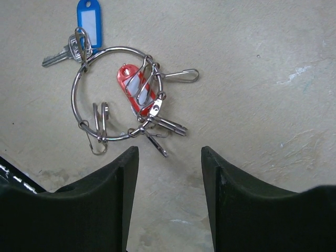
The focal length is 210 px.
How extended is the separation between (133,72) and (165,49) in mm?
35

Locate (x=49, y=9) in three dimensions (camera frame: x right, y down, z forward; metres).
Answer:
(-0.111, -0.109, 0.186)

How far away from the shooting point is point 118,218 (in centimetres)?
9.2

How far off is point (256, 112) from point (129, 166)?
4.81 inches

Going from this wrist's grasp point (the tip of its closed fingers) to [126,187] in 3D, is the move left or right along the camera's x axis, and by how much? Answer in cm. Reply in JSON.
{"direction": "left", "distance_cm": 2.2}

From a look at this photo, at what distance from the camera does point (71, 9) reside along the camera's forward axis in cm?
18.4

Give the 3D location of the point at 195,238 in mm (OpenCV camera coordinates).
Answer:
(23, 107, 200)

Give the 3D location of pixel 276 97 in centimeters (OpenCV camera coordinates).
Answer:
(9.0, -2.7, 17.7)

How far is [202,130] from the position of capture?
0.186m

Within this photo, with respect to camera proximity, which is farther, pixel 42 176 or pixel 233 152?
pixel 42 176

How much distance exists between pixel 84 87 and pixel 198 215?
0.532ft

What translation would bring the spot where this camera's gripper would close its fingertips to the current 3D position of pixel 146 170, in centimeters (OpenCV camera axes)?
(-2.3, 2.4, 4.7)

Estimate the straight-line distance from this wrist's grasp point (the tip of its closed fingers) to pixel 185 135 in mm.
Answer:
40

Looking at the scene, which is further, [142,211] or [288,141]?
[142,211]

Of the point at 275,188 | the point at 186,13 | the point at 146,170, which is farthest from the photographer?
the point at 146,170

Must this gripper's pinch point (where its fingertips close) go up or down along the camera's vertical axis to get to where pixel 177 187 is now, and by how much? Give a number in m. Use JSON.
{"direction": "down", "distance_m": 0.040}

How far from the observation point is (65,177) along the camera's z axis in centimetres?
20.6

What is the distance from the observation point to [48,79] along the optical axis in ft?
0.640

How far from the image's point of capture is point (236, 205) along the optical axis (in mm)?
71

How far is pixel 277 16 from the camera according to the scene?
0.168 m

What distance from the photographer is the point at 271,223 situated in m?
0.052

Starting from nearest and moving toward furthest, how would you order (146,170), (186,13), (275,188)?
1. (275,188)
2. (186,13)
3. (146,170)

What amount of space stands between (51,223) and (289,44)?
0.199 m

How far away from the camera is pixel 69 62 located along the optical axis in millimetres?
191

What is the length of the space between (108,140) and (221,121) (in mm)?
104

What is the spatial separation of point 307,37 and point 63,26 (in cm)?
21.3

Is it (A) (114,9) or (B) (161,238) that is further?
(B) (161,238)
